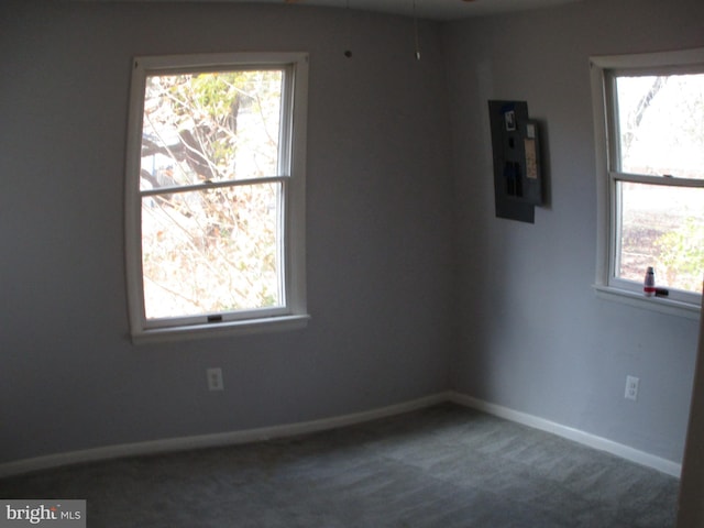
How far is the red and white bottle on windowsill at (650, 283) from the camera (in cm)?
410.5
